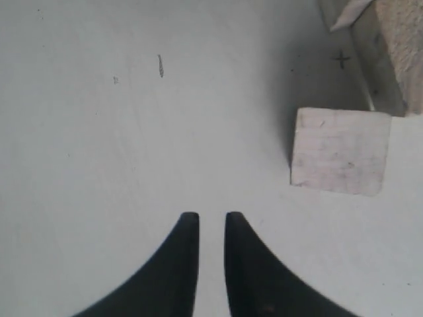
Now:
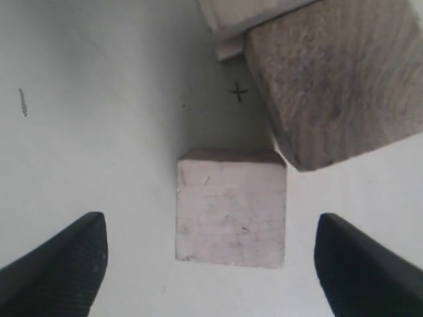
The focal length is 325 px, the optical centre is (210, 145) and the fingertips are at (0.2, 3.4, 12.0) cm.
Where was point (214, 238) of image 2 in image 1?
[323, 170]
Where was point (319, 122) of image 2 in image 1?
out of view
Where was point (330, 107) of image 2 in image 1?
out of view
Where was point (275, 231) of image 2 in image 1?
[377, 166]
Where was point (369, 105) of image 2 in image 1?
out of view
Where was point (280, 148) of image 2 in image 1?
[378, 107]
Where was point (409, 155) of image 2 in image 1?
out of view
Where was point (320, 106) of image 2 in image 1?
out of view
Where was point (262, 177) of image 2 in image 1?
[369, 123]
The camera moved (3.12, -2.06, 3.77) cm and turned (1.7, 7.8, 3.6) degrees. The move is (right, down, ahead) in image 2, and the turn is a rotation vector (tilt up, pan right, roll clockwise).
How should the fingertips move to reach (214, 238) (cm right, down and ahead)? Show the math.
In image 1: (323, 170)
Lens distortion: small
Without the rotation = (323, 170) rotated by (-1.7, -7.8, -3.6) degrees = (277, 173)
Shift in y = 173 − 238 = -65 px
Pixels from centre = 173 − 145 = 28 px
Depth = (focal length × move down − pixels from centre × move ahead) / shift = (325 × (-2.06) − 28 × 3.77) / (-65) = (-669.5 − 105.56) / (-65) = -775.06 / (-65) = 11.9 cm
Right of the camera = (x − centre x) × depth / focal length = (214 − 210) × 11.9 / 325 = 0.1 cm
Down from the camera = (y − centre y) × depth / focal length = (238 − 145) × 11.9 / 325 = 3.4 cm
From the fingertips = (right, down, depth) − fingertips = (0.1, 3.4, 11.9) − (0.2, 3.4, 12.0) = (-0.1, 0.0, -0.1) cm
Would closing now pinch that exact spot? yes
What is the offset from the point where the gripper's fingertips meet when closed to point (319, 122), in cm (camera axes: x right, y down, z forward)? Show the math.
In image 1: out of view, so can't triangulate
Depth by eye ≈ 10.3 cm
Right of the camera = (x − centre x) × depth / focal length = (319 − 210) × 10.3 / 325 = 3.5 cm
Down from the camera = (y − centre y) × depth / focal length = (122 − 145) × 10.3 / 325 = -0.7 cm
From the fingertips = (right, down, depth) − fingertips = (3.5, -0.7, 10.3) − (0.2, 3.4, 12.0) = (3.3, -4.1, -1.7) cm
Would closing now pinch that exact spot? no
